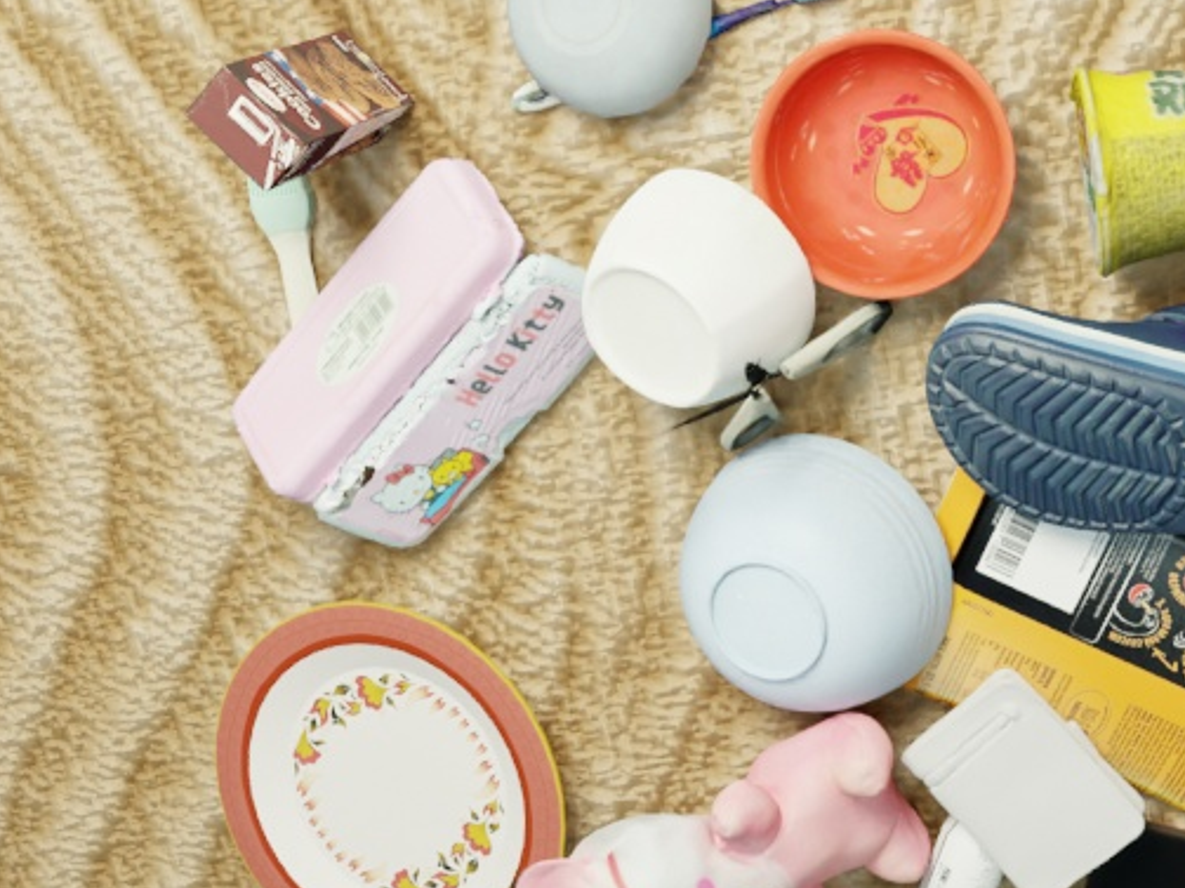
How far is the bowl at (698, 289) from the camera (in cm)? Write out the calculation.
Edges: (694, 169), (694, 408)
Physical size: about 11.9 cm
Size in the image = 408 - 169 = 239 px
Focal length: about 2160 px
Depth = focal length * physical size / size in the image = 2160 * 11.9 / 239 = 107.5 cm
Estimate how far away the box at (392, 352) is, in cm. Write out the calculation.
Edges: (514, 220), (274, 492)
Physical size: about 19.3 cm
Size in the image = sqrt((514 - 274)^2 + (492 - 220)^2) = 363 px
Depth = focal length * physical size / size in the image = 2160 * 19.3 / 363 = 114.8 cm
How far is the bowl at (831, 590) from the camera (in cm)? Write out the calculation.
Edges: (814, 434), (814, 712)
Physical size: about 14.4 cm
Size in the image = 712 - 434 = 278 px
Depth = focal length * physical size / size in the image = 2160 * 14.4 / 278 = 111.9 cm
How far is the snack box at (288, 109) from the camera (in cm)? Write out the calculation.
Edges: (214, 144), (379, 65)
Physical size: about 8.9 cm
Size in the image = sqrt((379 - 214)^2 + (144 - 65)^2) = 183 px
Depth = focal length * physical size / size in the image = 2160 * 8.9 / 183 = 105.0 cm
